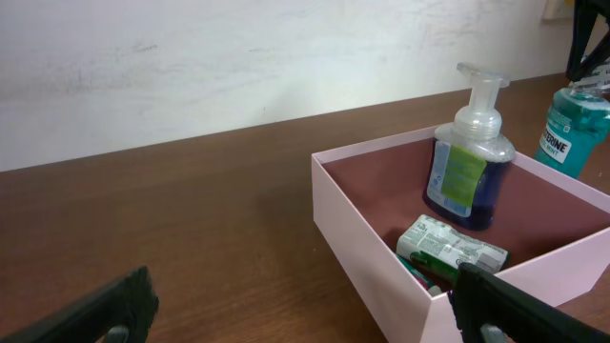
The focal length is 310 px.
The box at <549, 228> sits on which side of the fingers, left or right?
Right.
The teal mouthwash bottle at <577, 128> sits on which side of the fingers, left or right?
Right.
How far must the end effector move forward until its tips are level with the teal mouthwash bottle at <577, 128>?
24.2 centimetres.
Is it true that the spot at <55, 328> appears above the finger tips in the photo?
No.
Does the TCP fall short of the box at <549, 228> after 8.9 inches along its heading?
No.
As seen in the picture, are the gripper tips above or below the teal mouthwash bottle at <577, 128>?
Below.
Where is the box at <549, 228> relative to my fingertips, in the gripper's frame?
Right 22.9 centimetres; down 10.1 centimetres; forward 16.5 centimetres.
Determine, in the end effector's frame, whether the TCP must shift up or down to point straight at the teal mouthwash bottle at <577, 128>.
Down.
